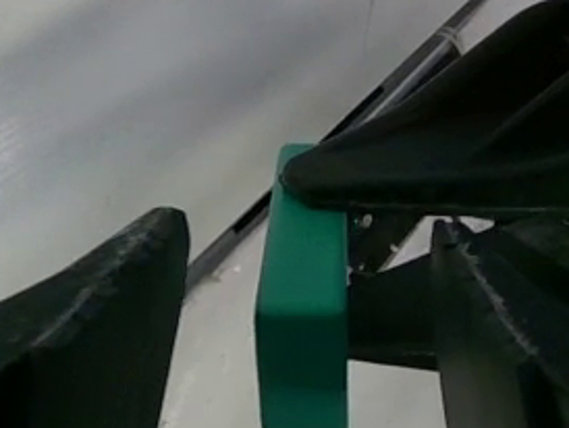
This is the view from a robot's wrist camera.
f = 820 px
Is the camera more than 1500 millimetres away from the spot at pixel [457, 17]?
no

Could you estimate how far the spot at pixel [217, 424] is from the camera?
~461 millimetres

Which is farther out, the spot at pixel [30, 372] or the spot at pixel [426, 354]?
the spot at pixel [426, 354]

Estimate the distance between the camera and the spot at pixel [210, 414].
~454 millimetres

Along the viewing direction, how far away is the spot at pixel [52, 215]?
~349 millimetres

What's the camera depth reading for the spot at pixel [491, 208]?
~149 millimetres

